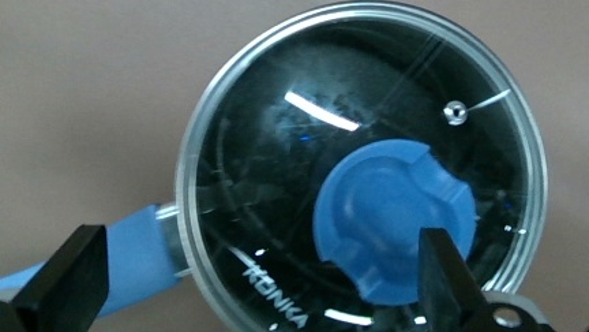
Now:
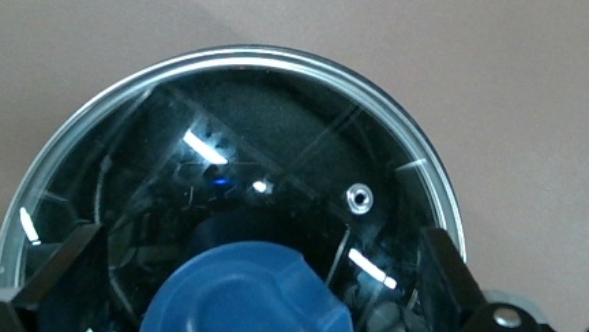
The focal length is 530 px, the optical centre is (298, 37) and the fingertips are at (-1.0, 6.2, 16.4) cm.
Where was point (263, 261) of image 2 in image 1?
[397, 155]
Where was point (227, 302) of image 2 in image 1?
[373, 189]
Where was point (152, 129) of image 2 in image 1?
[272, 84]
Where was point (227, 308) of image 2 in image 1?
[373, 193]
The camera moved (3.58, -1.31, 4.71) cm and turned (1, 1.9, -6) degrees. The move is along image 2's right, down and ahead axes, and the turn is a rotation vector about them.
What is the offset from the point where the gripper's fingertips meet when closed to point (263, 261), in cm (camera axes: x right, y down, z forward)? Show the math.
Match in image 1: (397, 155)
Lens distortion: small
Without the rotation = (397, 155) rotated by (-1, -1.9, 6) degrees = (366, 173)
Shift in x = 366 − 263 = 103 px
Pixels from centre = 366 − 298 = 68 px
Depth = (focal length × move right − pixels from centre × move ahead) / shift = (530 × 3.58 − 68 × 4.71) / 103 = (1897.4 − 320.28) / 103 = 1577.12 / 103 = 15.3 cm
Right of the camera = (x − centre x) × depth / focal length = (263 − 298) × 15.3 / 530 = -1.0 cm
Down from the camera = (y − centre y) × depth / focal length = (261 − 37) × 15.3 / 530 = 6.5 cm
From the fingertips = (right, down, depth) − fingertips = (-1.0, 6.5, 15.3) − (-1.0, 6.2, 16.4) = (0.0, 0.3, -1.1) cm
Would closing now pinch that exact spot? yes
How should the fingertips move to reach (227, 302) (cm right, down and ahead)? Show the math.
Match in image 1: (373, 189)
Lens distortion: small
Without the rotation = (373, 189) rotated by (-1, -1.9, 6) degrees = (339, 205)
Shift in x = 339 − 227 = 112 px
Pixels from centre = 339 − 298 = 41 px
Depth = (focal length × move right − pixels from centre × move ahead) / shift = (530 × 3.58 − 41 × 4.71) / 112 = (1897.4 − 193.11) / 112 = 1704.29 / 112 = 15.2 cm
Right of the camera = (x − centre x) × depth / focal length = (227 − 298) × 15.2 / 530 = -2.0 cm
Down from the camera = (y − centre y) × depth / focal length = (302 − 37) × 15.2 / 530 = 7.6 cm
From the fingertips = (right, down, depth) − fingertips = (-2.0, 7.6, 15.2) − (-1.0, 6.2, 16.4) = (-1.0, 1.4, -1.2) cm
Would closing now pinch that exact spot? maybe
